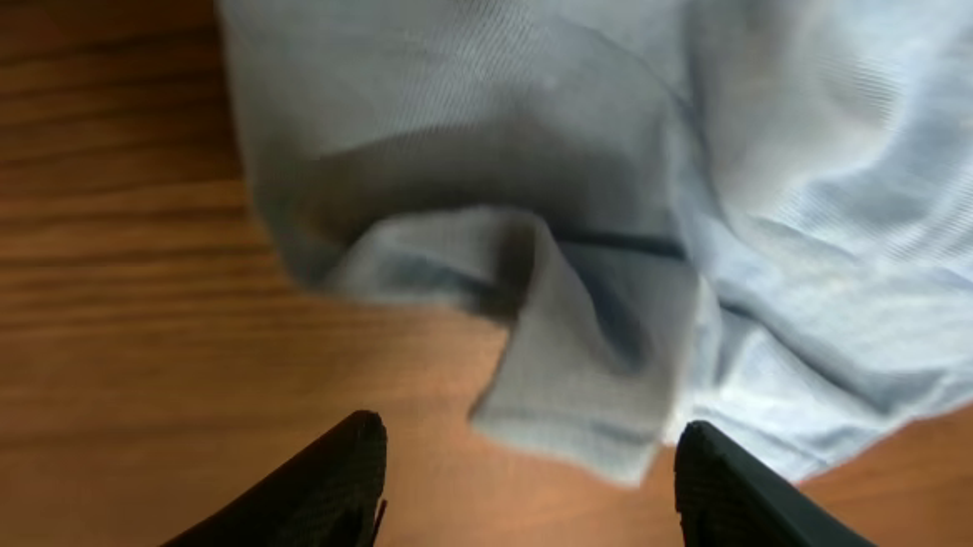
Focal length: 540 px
The fabric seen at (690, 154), left of the hand or right of it?
right

Measured only along the gripper's pointing direction, how far away from the fingertips is the fabric, in millimeters? Number only.
28

